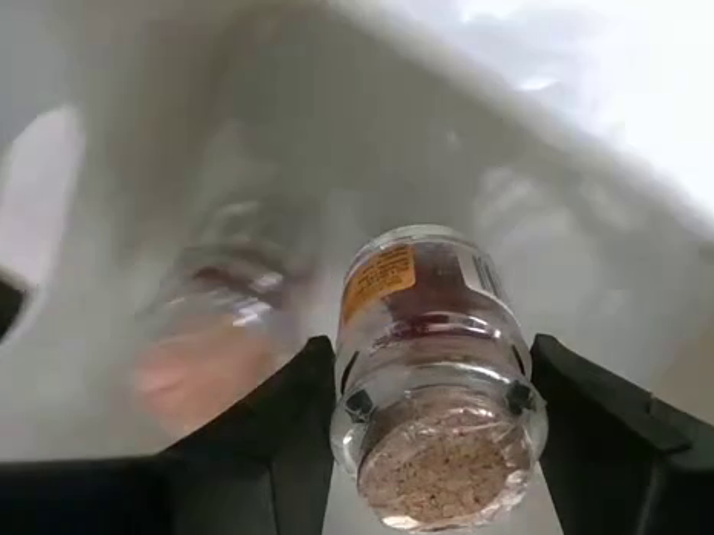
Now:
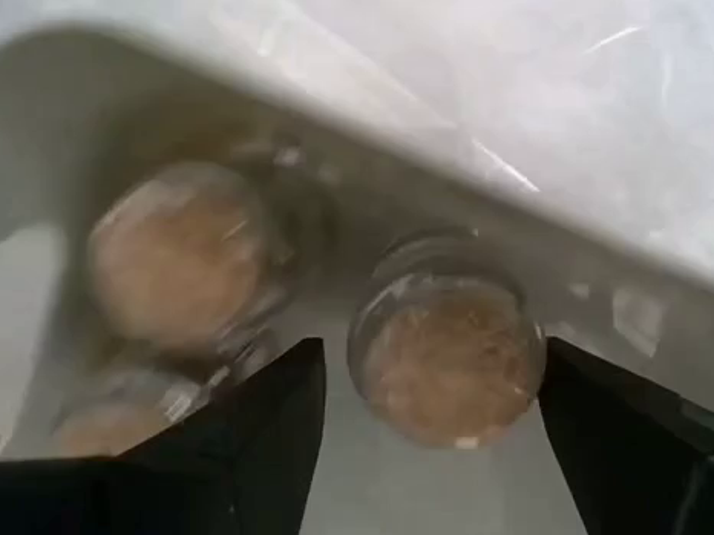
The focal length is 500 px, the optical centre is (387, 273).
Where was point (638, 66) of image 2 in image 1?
out of view
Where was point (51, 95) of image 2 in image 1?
out of view
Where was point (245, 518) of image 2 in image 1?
on the gripper
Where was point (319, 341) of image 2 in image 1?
on the gripper
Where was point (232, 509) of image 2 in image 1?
on the gripper
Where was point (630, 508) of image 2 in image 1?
on the gripper
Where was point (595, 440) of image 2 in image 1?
on the gripper
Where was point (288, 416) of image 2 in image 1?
on the gripper
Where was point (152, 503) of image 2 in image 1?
on the gripper
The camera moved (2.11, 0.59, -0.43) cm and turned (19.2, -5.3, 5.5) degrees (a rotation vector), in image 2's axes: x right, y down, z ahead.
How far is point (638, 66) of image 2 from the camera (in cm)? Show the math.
Same point in image 1: out of view, so can't triangulate
Estimated depth ≈ 14.3 cm
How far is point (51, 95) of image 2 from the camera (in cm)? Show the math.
Same point in image 1: out of view, so can't triangulate
Estimated depth ≈ 15.1 cm
